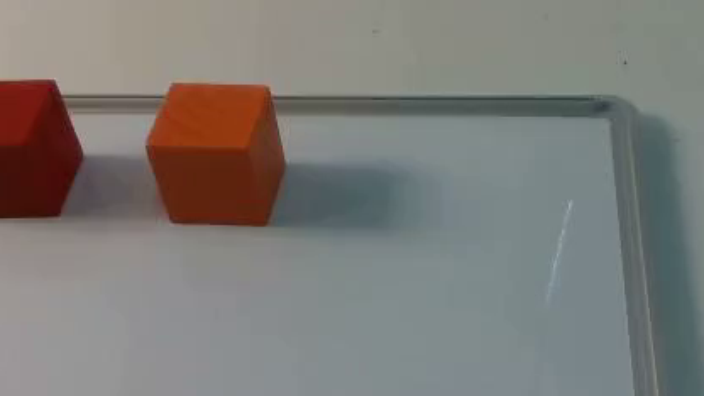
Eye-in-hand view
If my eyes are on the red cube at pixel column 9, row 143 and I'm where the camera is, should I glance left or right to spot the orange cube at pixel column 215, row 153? Right.
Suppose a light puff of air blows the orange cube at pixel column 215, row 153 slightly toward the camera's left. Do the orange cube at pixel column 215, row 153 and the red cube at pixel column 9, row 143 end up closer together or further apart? Closer together.
